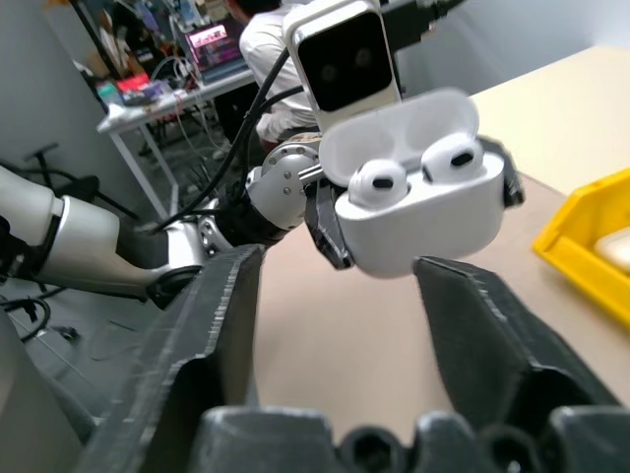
what depth is the case @ (419,212) at Answer: ~12.5 centimetres
what depth is the person @ (265,40) at Answer: ~111.0 centimetres
what depth is the surface at (212,317) at Answer: ~6.5 centimetres
what depth is the surface at (404,172) at Answer: ~13.1 centimetres
